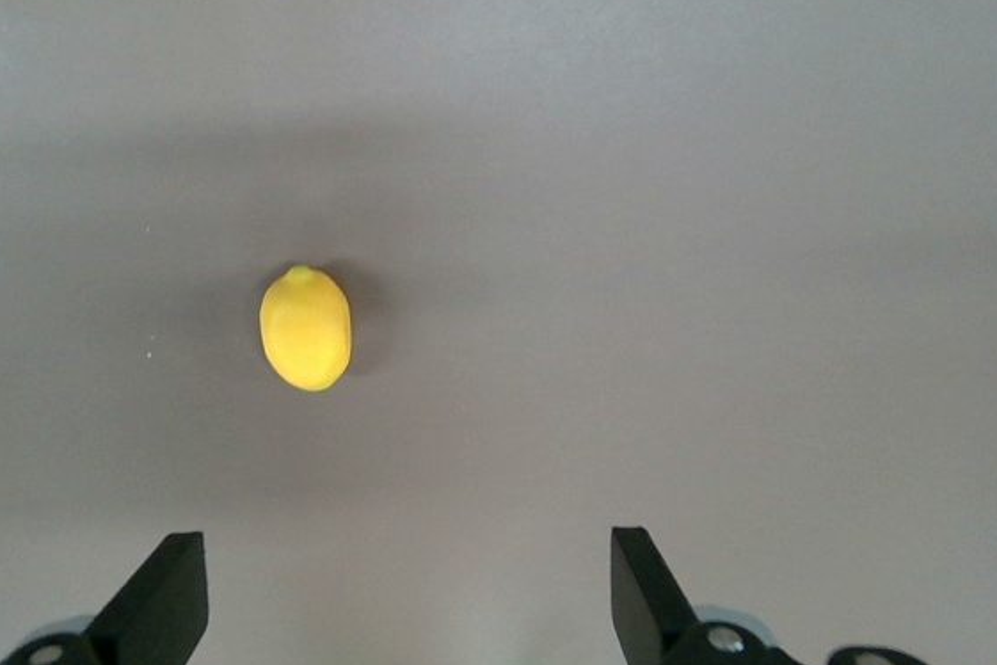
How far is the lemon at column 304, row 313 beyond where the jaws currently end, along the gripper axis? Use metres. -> 0.298 metres
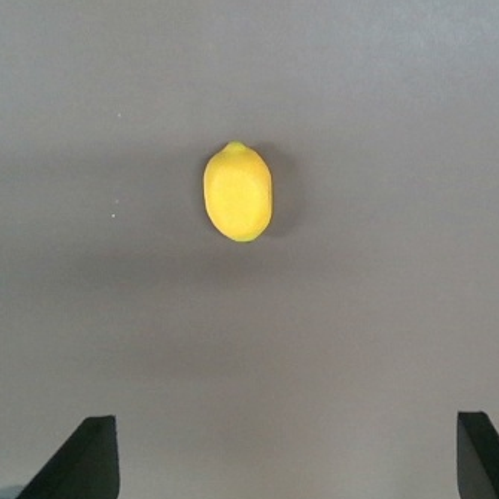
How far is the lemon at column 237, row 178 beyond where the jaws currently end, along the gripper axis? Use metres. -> 0.342 metres
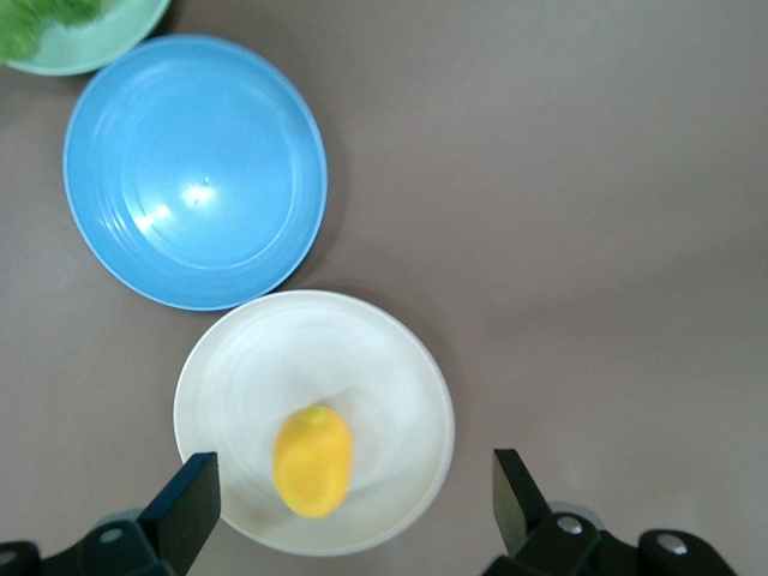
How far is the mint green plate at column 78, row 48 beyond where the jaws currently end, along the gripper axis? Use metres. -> 0.201 metres
